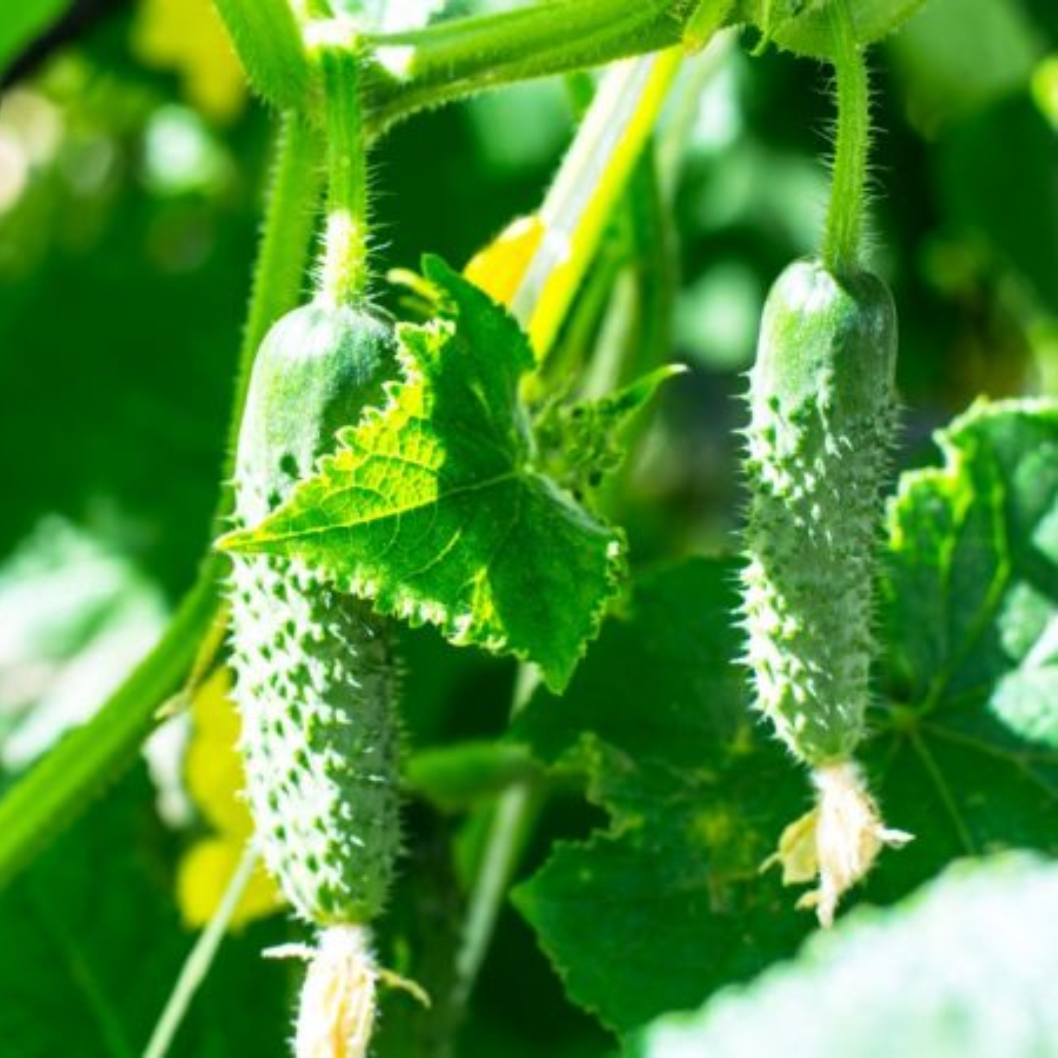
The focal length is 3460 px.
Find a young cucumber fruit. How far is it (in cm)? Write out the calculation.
Pixel: (819, 548)
Edges: (814, 262), (824, 920)
Apparent span = √((824 - 814)² + (920 - 262)²) = 658 px
True span ≈ 9.5 cm
Depth = focal length × true span / apparent span = 3460 × 9.5 / 658 = 50.0 cm
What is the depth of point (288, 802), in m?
0.499
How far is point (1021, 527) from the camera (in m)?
0.587
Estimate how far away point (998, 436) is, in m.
0.584
